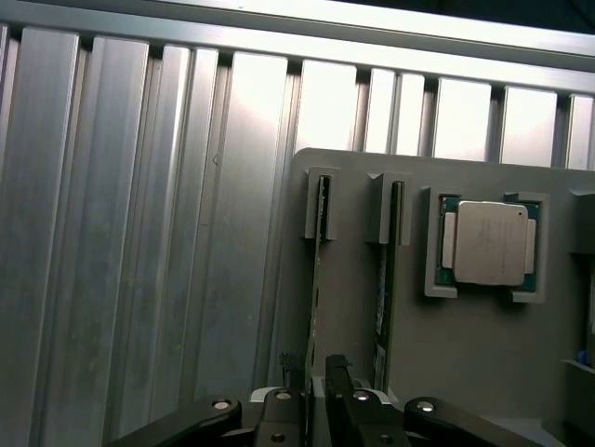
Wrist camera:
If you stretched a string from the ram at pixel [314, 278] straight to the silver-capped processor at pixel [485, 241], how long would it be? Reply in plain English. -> Looks like 9.1 cm.
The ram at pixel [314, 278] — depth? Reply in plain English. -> That's 17.7 cm.
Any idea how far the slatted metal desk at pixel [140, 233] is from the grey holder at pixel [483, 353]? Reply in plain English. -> My estimate is 20.1 cm.
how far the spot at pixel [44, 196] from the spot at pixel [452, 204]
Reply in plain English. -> Straight line: 22.2 cm.
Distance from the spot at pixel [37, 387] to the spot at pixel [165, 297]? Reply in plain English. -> Best guess: 8.5 cm.
